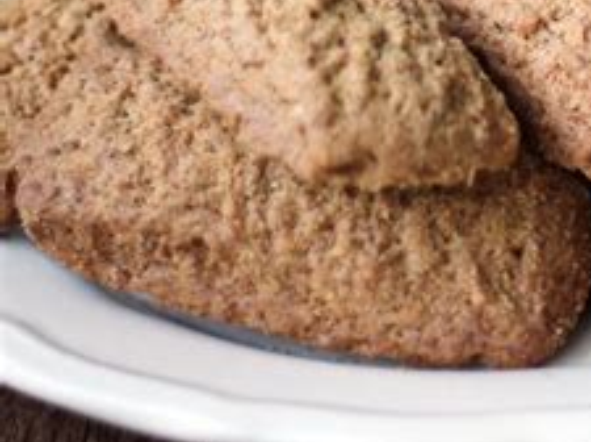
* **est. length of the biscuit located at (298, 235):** 8 cm
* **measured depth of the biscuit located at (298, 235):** 42 cm
